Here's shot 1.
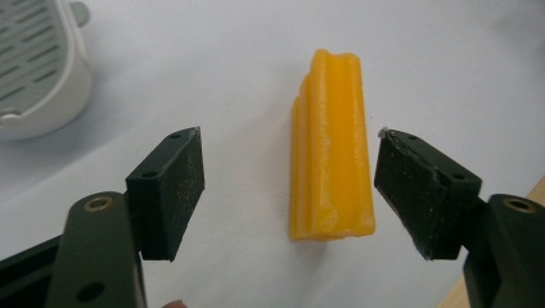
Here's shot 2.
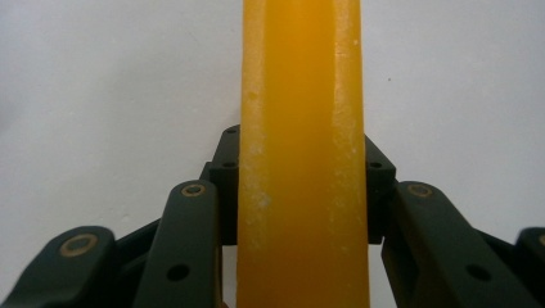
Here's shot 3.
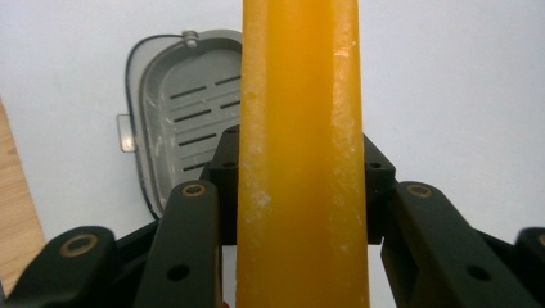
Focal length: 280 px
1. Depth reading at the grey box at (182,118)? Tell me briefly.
It's 17.8 cm away.
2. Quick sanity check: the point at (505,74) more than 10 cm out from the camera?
Yes
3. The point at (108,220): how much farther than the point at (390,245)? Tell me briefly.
Approximately 10.5 cm.
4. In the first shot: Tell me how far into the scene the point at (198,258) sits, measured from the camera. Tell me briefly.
Its depth is about 17.8 cm.
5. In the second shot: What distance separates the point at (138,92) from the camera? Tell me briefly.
13.7 cm.
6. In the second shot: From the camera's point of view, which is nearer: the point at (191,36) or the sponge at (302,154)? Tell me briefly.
The sponge at (302,154), I think.
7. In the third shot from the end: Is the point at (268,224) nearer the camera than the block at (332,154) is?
No
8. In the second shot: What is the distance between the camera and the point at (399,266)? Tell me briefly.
7.4 cm from the camera.
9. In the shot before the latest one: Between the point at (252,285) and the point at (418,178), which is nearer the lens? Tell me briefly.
Looks like the point at (252,285).
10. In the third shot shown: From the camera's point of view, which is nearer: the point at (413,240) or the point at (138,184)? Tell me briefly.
The point at (413,240) is nearer the lens.
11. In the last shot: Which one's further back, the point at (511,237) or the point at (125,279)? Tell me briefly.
The point at (511,237) is farther.
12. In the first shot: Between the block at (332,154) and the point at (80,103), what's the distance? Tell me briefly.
I get 15.9 cm.
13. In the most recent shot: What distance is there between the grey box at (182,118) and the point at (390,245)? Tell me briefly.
It's about 14.3 cm.
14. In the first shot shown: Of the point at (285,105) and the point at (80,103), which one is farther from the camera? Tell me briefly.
The point at (285,105) is the more distant one.
